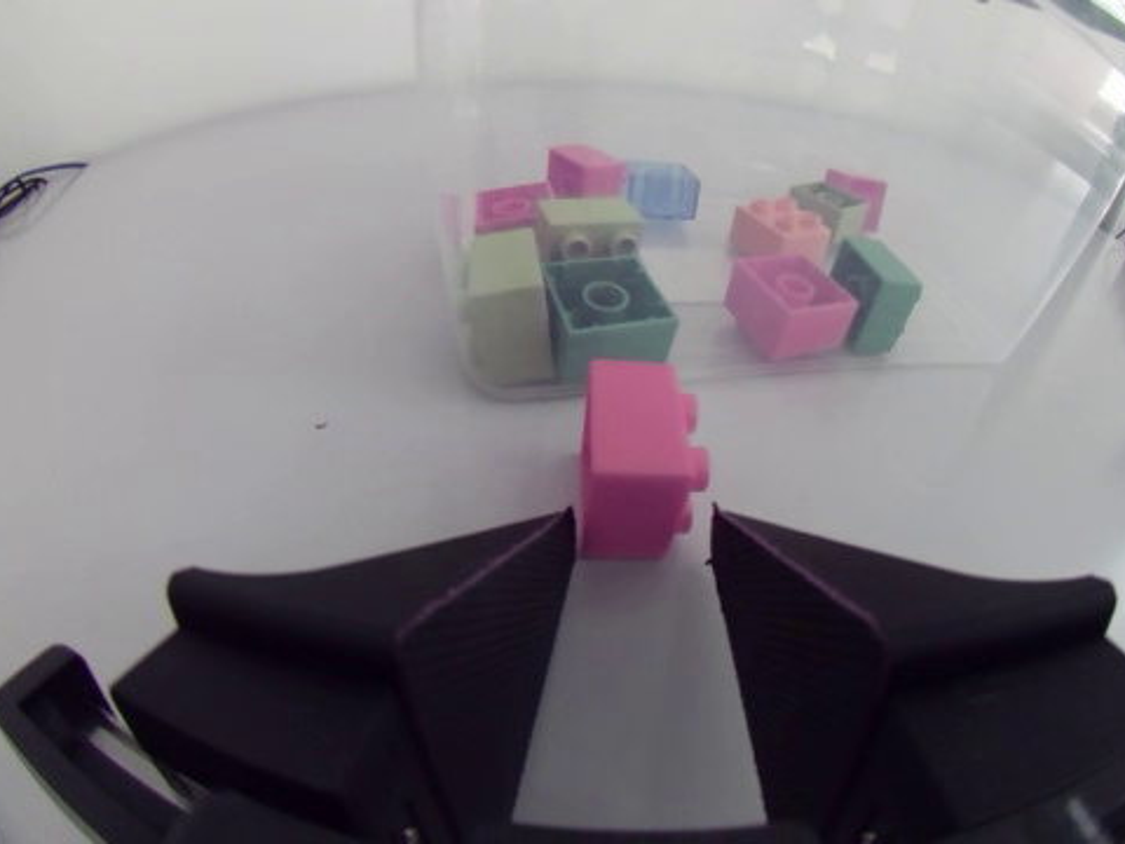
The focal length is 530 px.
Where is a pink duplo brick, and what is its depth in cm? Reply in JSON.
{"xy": [645, 467], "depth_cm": 9.2}
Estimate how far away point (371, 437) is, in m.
0.130
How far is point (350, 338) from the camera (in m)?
0.158
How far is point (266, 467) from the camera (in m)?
0.116
